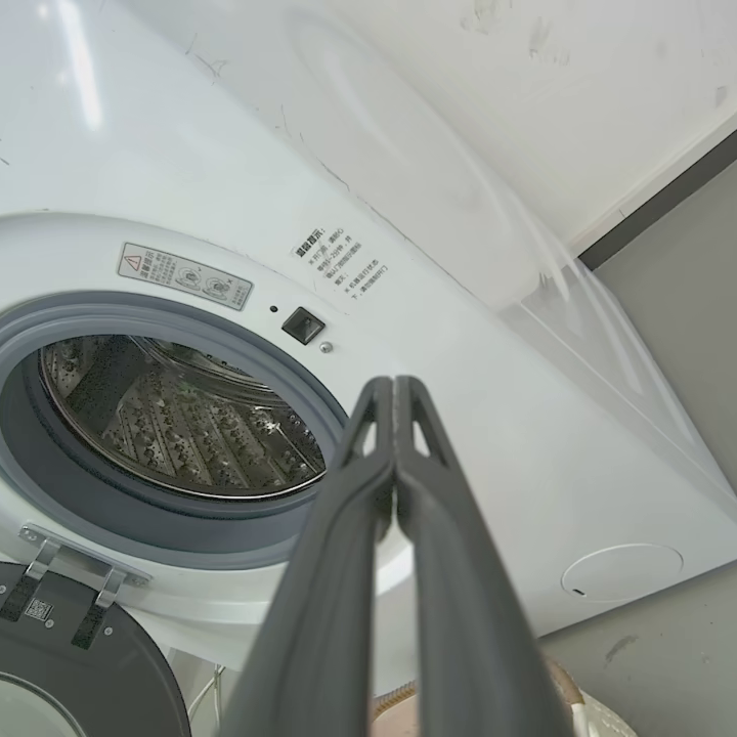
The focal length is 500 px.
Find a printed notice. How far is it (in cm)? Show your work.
Location: (146, 264)
Opposite edges: (121, 257), (248, 295)
Size in pixels = √((248 - 121)² + (295 - 257)²) = 133 px
Physical size ≈ 8.0 cm
Distance = focal length · physical size / size in pixels = 500 · 8.0 / 133 = 30.1 cm
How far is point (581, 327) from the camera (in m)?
0.48
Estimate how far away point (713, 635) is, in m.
0.47
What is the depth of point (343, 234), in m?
0.28
